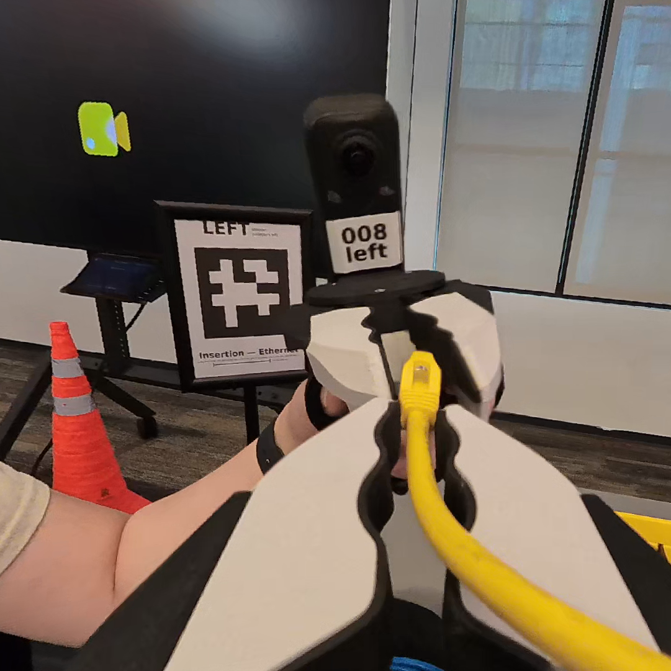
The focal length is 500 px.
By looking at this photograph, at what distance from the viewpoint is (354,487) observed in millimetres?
93

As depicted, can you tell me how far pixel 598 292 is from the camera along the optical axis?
2618 millimetres

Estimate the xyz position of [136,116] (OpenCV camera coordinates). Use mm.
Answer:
(-536, -584, 1709)

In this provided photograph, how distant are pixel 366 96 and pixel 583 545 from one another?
0.781 feet

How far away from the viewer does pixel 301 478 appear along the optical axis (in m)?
0.099

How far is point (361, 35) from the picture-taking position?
139.5 centimetres

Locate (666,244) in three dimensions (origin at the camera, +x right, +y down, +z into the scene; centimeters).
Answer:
(171.8, -46.3, 247.2)

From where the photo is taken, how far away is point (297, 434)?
0.317 m

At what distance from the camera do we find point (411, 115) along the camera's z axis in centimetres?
281.0

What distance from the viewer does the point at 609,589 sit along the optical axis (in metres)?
0.063

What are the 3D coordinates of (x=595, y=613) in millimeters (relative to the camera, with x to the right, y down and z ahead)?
(37, 39, 60)

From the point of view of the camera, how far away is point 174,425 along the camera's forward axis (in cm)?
275.3

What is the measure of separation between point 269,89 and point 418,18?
158.9 cm

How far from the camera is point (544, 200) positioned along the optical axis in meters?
2.669
